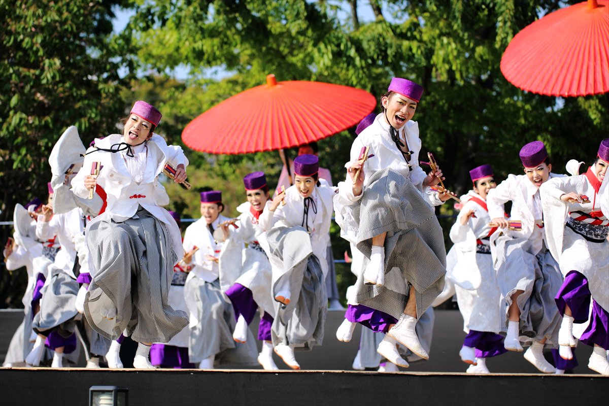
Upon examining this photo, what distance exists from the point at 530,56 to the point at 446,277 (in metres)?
2.13

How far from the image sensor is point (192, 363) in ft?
56.9

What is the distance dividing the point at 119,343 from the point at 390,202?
438 cm

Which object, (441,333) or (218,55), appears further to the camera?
(218,55)

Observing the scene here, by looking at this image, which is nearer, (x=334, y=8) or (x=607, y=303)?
(x=607, y=303)

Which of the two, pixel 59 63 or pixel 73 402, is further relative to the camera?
pixel 59 63

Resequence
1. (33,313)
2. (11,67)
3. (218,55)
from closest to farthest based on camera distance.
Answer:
(33,313) → (11,67) → (218,55)

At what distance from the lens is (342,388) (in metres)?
10.7

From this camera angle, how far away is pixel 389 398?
1056 centimetres

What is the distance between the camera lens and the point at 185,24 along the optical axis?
2353 cm

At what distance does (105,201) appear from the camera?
43.5ft

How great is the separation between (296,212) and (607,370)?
3.15 meters

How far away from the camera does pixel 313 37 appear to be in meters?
22.7

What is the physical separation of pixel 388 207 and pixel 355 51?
10826 millimetres

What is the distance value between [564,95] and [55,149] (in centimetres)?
409

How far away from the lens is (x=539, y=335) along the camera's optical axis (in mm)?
14539

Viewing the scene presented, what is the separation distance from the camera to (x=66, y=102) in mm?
23016

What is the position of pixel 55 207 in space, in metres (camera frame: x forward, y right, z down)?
(13.73, -1.98, 0.04)

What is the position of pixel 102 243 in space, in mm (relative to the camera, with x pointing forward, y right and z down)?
(11883, -1393, 281)

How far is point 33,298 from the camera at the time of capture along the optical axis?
56.1 feet

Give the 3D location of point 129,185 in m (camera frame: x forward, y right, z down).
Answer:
(12.09, -1.23, -0.12)

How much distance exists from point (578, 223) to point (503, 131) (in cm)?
1135

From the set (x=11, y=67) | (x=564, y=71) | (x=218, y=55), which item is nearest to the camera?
(x=564, y=71)
